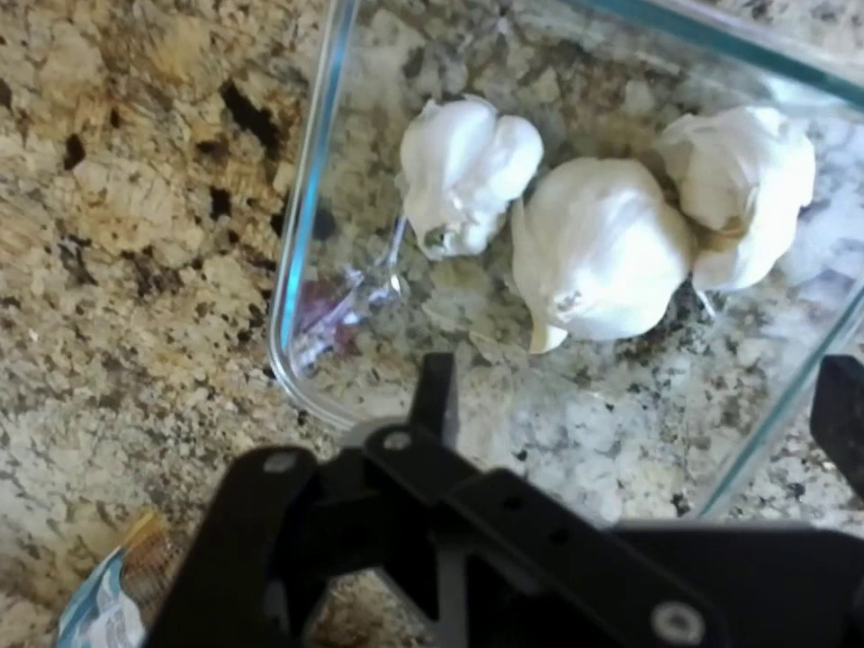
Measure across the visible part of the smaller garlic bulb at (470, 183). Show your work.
True size ≈ 4.6 cm
Edges: (402, 139), (508, 208)
Size in pixels = √((508 − 402)² + (208 − 139)²) = 126 px
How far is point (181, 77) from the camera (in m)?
0.256
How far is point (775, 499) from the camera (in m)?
0.284
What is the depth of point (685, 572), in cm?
8.6
